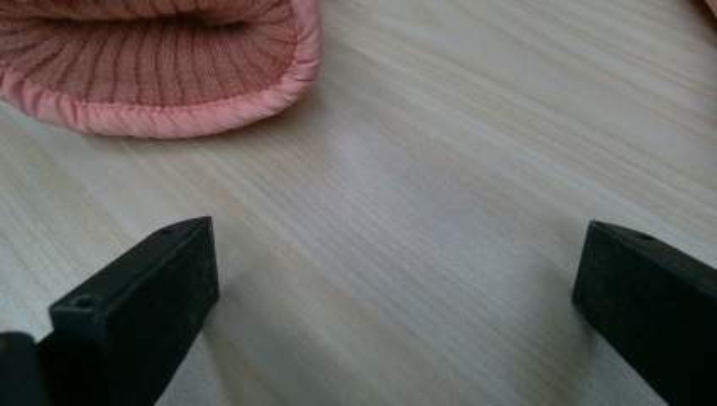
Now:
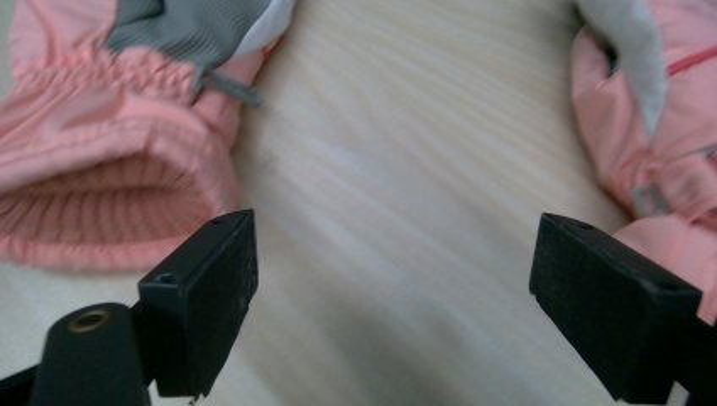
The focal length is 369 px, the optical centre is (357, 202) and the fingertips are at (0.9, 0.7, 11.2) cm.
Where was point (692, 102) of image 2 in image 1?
out of view
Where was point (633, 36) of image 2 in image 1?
out of view
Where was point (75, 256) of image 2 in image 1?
[130, 120]
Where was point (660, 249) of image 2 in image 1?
out of view
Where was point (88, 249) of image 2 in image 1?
[145, 112]
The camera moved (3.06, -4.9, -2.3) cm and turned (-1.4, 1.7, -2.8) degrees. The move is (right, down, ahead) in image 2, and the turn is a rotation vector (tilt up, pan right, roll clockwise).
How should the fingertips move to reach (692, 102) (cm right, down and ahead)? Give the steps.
In image 1: out of view, so can't triangulate
Depth ≈ 13.1 cm
Right of the camera = (x − centre x) × depth ÷ focal length = (692 − 357) × 13.1 ÷ 369 = 11.9 cm
Down from the camera = (y − centre y) × depth ÷ focal length = (102 − 202) × 13.1 ÷ 369 = -3.6 cm
Offset = (right, down, depth) − fingertips = (11.9, -3.6, 13.1) − (0.9, 0.7, 11.2) = (11.0, -4.3, 1.9) cm
Would the fingertips close on that exact spot? no
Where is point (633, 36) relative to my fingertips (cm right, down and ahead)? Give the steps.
In image 1: out of view, so can't triangulate
Depth ≈ 14.2 cm
Right of the camera = (x − centre x) × depth ÷ focal length = (633 − 357) × 14.2 ÷ 369 = 10.6 cm
Down from the camera = (y − centre y) × depth ÷ focal length = (36 − 202) × 14.2 ÷ 369 = -6.4 cm
Offset = (right, down, depth) − fingertips = (10.6, -6.4, 14.2) − (0.9, 0.7, 11.2) = (9.7, -7.1, 3.0) cm
Would the fingertips close on that exact spot? no
